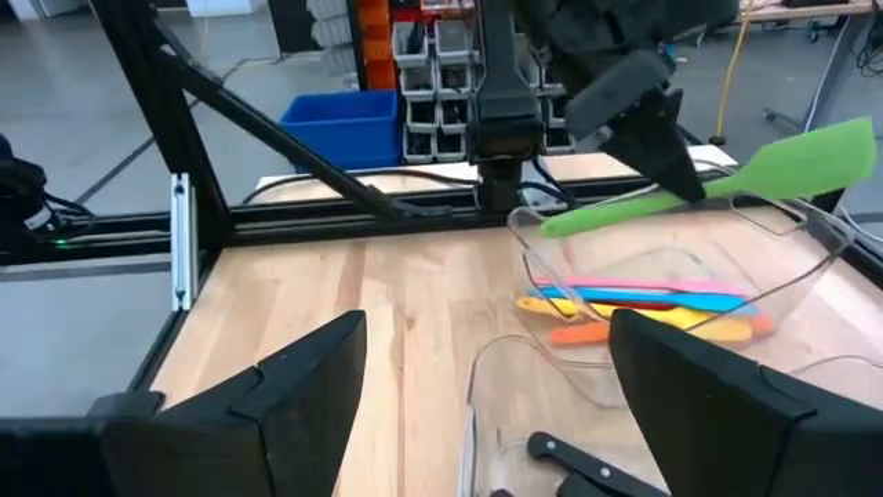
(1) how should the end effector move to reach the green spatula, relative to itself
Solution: Right: 22.3 cm; up: 0.8 cm; forward: 18.6 cm
